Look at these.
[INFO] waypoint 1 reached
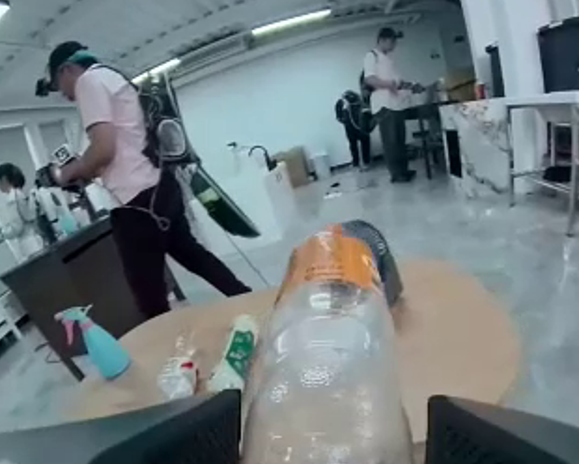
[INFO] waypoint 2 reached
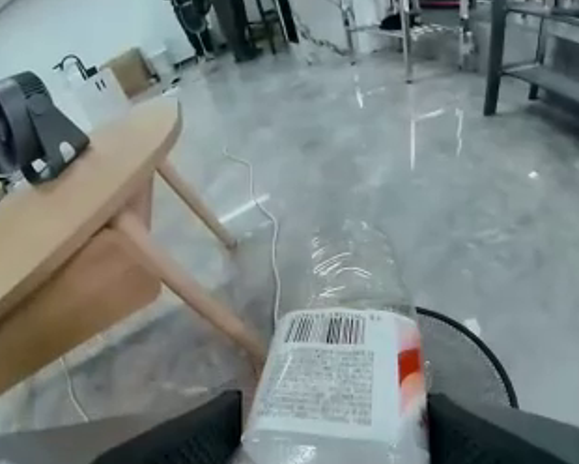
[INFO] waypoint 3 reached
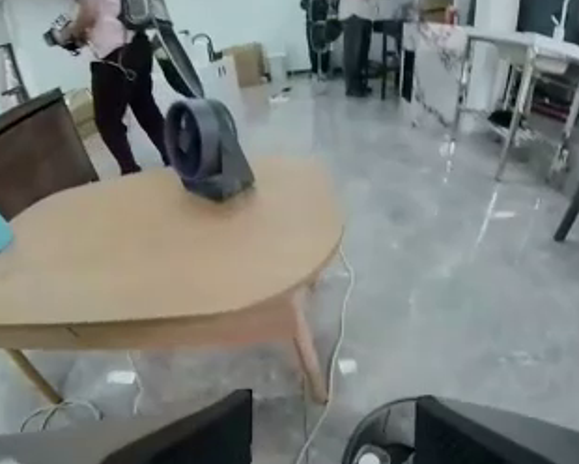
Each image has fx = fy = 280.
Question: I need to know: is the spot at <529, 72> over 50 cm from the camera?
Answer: yep

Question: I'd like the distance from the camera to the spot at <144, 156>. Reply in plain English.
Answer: About 234 cm from the camera.

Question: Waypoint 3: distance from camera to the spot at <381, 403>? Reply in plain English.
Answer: It's roughly 60 cm from the lens.

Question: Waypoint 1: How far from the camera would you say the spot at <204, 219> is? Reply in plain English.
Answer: It's about 258 cm away.

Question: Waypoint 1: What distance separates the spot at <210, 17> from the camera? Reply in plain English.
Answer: Looks like 355 cm.

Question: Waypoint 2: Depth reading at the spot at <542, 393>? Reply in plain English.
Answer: Close to 33 cm.

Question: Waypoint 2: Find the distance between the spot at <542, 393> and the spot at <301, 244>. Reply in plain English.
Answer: ~64 cm

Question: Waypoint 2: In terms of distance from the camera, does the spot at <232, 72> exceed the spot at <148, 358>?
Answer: yep

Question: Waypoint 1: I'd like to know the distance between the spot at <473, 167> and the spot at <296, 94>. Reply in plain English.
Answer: Around 374 cm.

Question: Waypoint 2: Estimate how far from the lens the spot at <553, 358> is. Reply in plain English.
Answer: Its depth is about 36 cm.

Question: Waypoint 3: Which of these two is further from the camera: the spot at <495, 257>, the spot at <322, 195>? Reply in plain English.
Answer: The spot at <495, 257> lies farther out.

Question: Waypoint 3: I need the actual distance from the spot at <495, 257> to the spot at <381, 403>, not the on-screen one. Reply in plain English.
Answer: Straight line: 73 cm.

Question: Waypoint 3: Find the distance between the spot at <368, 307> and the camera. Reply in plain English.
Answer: The camera is 84 cm from the spot at <368, 307>.

